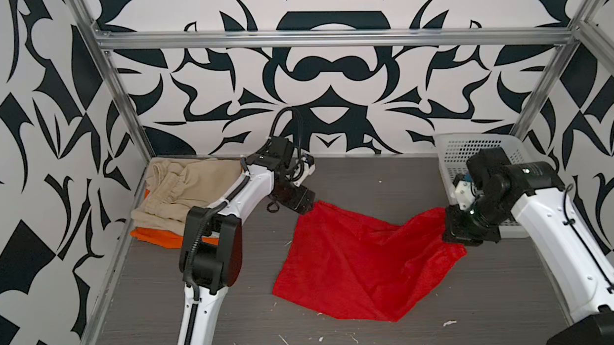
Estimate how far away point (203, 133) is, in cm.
121.4
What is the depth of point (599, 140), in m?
0.883
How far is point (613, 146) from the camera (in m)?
0.844
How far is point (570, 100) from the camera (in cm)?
98.2
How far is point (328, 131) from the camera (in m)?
1.213
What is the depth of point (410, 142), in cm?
124.2
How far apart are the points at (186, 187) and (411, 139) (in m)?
0.730
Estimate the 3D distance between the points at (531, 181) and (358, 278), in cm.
50.2
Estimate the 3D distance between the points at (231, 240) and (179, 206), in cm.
47.0
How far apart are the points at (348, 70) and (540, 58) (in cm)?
52.3
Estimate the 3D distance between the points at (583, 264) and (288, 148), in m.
0.620
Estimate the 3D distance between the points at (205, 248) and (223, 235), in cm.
4.8
